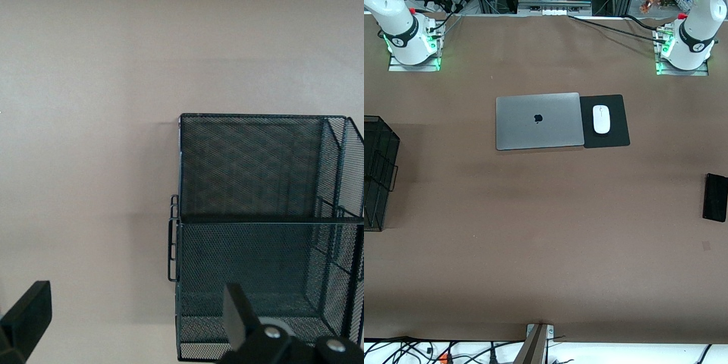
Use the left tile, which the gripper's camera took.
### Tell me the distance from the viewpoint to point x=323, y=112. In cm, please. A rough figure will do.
About 50cm.

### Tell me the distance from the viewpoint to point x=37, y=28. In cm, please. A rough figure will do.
About 45cm.

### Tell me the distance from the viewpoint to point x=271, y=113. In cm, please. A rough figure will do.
About 50cm.

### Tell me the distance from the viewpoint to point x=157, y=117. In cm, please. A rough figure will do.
About 48cm.

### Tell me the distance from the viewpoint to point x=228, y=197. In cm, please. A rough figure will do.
About 51cm.

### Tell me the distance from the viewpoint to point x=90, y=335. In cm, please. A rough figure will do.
About 55cm.

